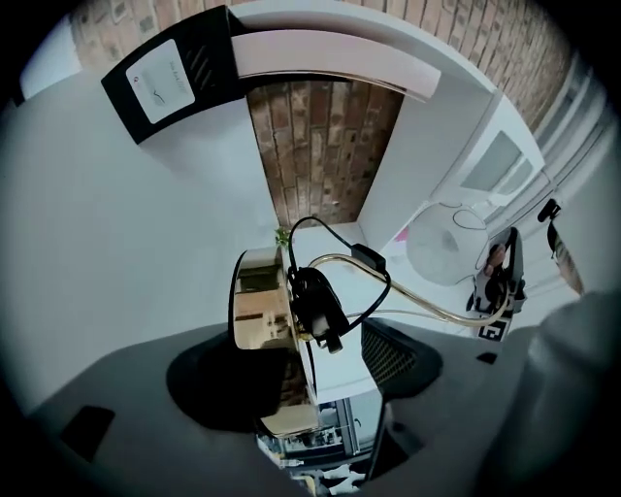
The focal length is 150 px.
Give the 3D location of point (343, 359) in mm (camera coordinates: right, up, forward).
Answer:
(209, -753, 821)

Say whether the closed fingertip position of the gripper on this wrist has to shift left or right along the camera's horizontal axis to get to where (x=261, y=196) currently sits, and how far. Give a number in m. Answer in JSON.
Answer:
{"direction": "left", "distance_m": 0.188}

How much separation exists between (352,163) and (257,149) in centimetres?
37.5

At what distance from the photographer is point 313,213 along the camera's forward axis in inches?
31.45

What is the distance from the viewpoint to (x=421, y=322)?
0.899 m

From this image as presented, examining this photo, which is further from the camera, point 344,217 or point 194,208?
point 344,217

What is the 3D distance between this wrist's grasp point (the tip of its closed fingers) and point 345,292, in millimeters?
899

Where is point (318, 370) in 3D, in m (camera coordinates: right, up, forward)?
(0.047, -0.808, 0.787)

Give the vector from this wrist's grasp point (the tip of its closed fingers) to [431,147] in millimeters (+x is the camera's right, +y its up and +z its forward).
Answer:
(285, 298, 146)

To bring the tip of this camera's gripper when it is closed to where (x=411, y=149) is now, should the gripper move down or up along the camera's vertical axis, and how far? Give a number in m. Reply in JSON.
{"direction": "up", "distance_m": 0.327}

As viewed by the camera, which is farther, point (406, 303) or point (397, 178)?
point (406, 303)

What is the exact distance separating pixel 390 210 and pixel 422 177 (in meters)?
0.181

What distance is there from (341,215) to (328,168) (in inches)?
14.01

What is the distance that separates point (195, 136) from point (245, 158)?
169 millimetres

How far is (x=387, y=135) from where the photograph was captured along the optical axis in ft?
1.422

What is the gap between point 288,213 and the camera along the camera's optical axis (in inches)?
30.11

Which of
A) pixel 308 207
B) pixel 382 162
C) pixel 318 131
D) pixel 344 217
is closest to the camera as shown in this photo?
pixel 318 131

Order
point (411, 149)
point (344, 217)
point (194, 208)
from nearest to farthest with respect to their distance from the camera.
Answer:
point (194, 208), point (411, 149), point (344, 217)

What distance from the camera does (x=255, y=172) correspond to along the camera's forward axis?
1.352 ft

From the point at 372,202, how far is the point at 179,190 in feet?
2.164

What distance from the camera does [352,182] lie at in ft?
2.105

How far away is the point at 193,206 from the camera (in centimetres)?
26.5

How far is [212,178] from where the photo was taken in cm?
28.7

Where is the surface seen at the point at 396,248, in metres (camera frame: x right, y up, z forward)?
(0.437, -0.012, 0.692)

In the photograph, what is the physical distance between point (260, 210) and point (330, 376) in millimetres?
1069

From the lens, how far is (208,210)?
0.312m

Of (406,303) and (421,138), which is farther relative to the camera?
(406,303)
